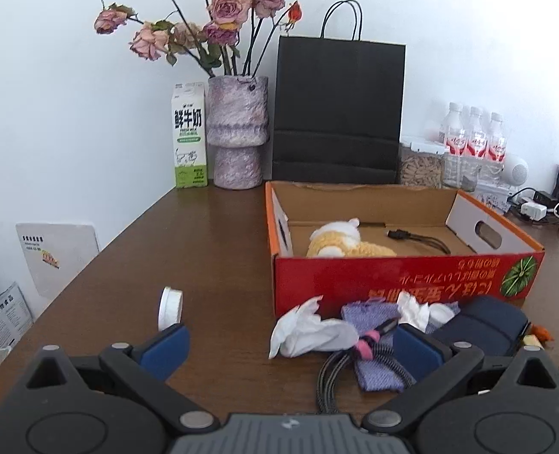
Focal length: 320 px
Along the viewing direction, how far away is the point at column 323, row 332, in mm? That's 237 millimeters.
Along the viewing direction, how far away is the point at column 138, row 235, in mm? That's 469 millimeters.
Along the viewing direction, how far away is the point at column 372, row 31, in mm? That's 610 millimeters.
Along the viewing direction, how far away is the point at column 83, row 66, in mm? That's 686 millimeters.
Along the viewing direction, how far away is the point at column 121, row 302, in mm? That's 315 millimeters.
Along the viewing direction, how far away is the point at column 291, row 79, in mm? That's 583 millimeters.
